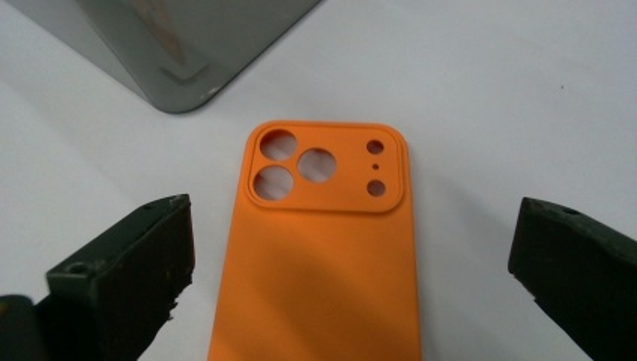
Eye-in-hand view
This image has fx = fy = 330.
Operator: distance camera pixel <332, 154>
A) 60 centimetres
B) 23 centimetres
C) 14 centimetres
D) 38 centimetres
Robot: C
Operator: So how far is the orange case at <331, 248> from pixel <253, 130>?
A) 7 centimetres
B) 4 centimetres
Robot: A
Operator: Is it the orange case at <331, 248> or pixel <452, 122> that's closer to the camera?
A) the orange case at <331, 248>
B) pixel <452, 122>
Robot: A
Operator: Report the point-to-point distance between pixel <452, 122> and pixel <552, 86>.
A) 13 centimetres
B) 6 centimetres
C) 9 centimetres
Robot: B
